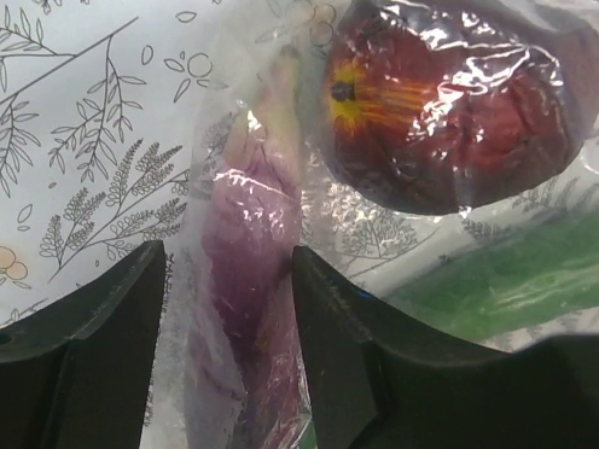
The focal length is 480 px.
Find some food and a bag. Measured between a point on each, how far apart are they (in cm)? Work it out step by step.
Food: pixel (464, 91), depth ≈ 11.2 cm
Bag: pixel (418, 115), depth ≈ 11.4 cm
Difference in the image plane ≈ 1.2 cm
Depth difference = 11.4 − 11.2 = 0.2 cm
Total distance = √(difference in the image plane² + depth difference²) = √(1.2² + 0.2²) = 1.2 cm
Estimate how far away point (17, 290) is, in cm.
18.8
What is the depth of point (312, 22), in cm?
14.8
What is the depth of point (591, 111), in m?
0.119
